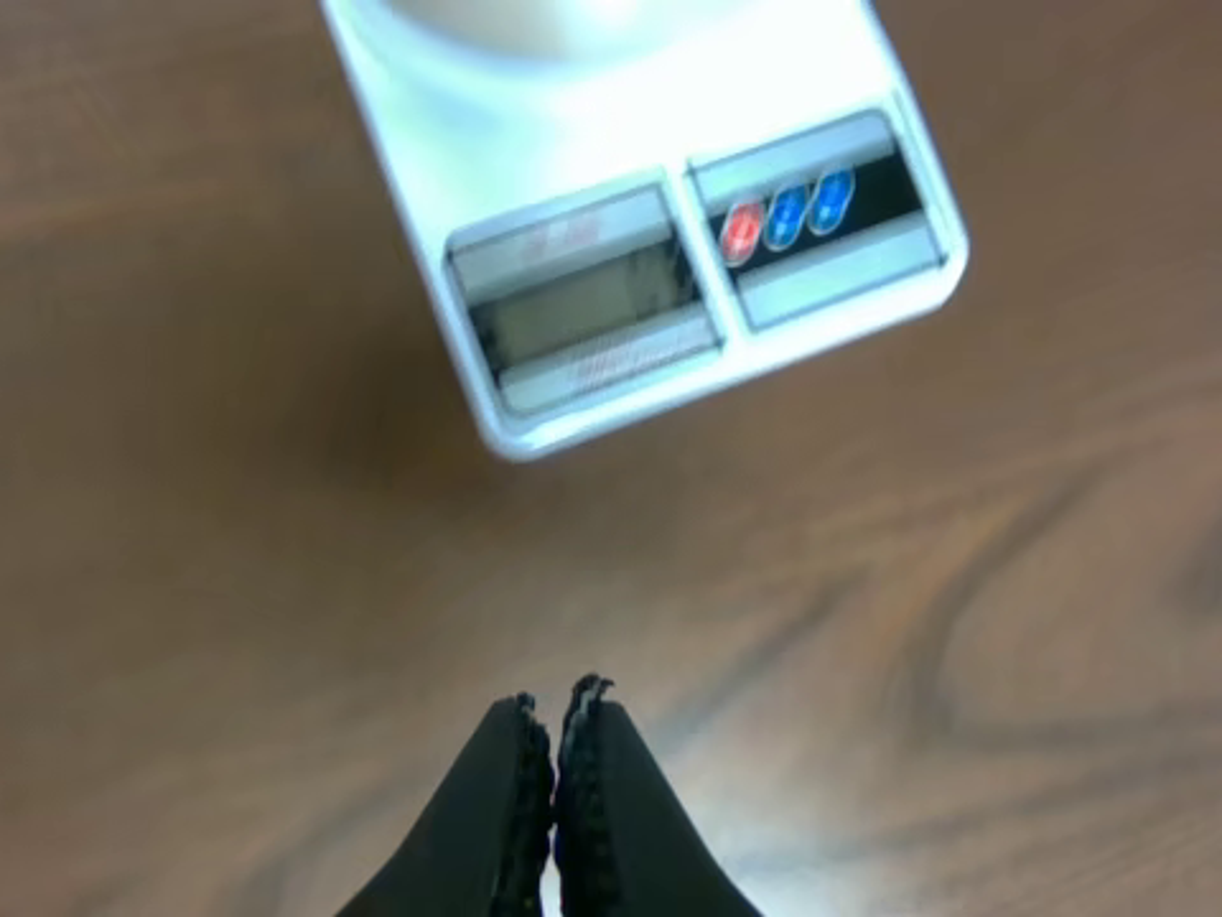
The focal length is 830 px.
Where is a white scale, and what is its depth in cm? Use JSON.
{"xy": [675, 205], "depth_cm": 23.8}
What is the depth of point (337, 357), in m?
0.246
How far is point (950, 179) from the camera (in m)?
0.264
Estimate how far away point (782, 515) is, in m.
0.243
